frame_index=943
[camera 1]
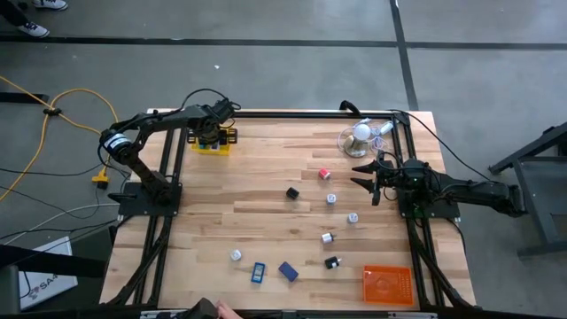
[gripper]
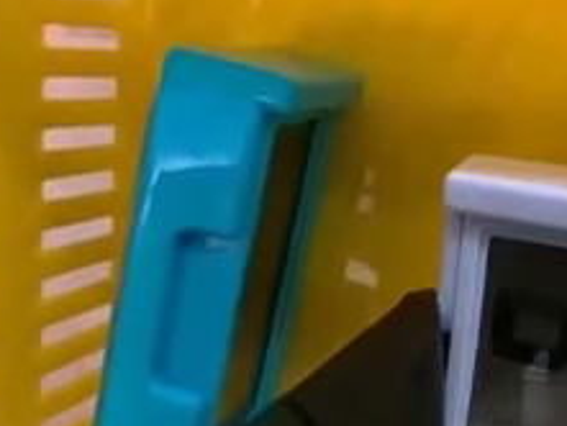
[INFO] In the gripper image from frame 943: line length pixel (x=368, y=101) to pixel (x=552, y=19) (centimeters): 3.0
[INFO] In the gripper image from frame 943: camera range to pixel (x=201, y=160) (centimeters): 10.0
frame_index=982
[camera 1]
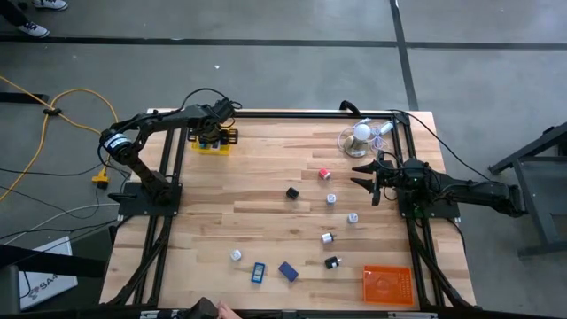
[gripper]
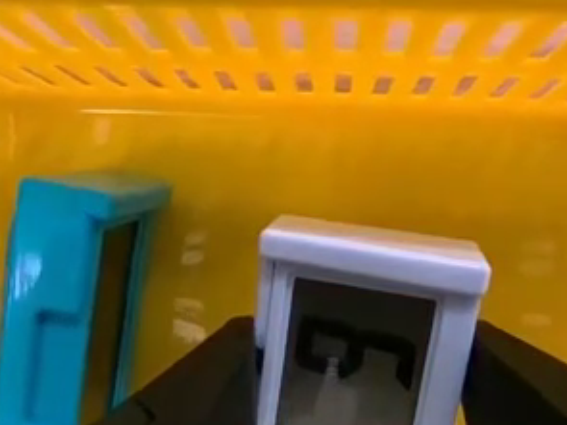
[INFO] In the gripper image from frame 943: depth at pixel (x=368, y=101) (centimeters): 12.7
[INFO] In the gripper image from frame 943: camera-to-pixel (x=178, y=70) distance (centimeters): 9.9
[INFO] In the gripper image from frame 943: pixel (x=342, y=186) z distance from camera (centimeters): 13.1
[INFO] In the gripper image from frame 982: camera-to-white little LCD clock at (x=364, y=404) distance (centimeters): 9.5
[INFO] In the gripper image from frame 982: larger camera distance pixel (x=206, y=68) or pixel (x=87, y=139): pixel (x=87, y=139)
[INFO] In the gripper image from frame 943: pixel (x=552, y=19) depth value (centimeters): 11.6
